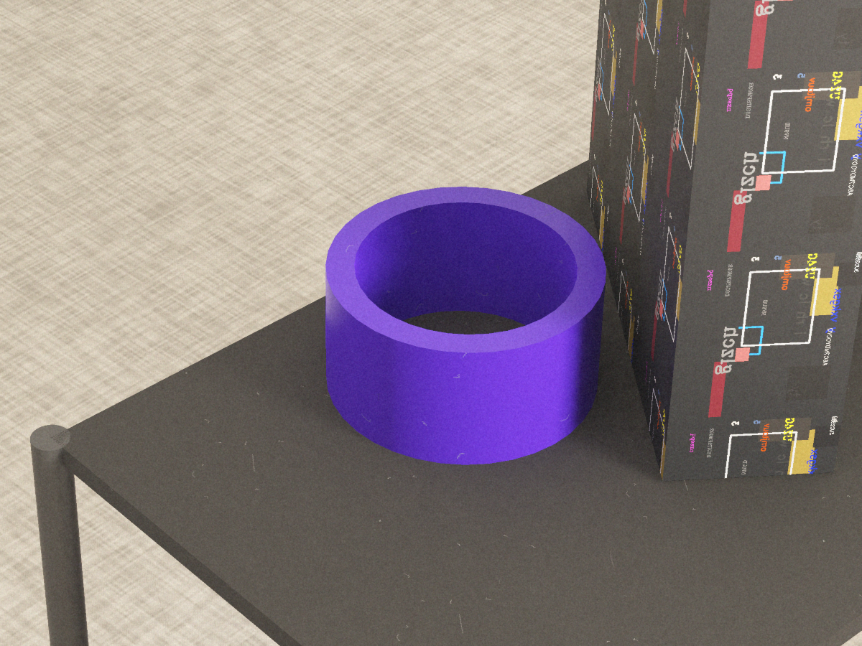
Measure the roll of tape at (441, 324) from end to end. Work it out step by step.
Real size ~ 9.3 cm
Edge pixels: (326, 317), (600, 334)
Size in pixels = sqrt((600 - 326)**2 + (334 - 317)**2) = 275 px
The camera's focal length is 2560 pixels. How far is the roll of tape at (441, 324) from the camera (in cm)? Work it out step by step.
Distance = focal length * real size / size in pixels = 2560 * 9.3 / 275 = 86.6 cm
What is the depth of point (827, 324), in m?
0.82
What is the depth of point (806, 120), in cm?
77.2
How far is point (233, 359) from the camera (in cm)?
90.4
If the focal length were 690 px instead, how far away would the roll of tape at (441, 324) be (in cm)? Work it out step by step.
Distance = focal length * real size / size in pixels = 690 * 9.3 / 275 = 23.3 cm
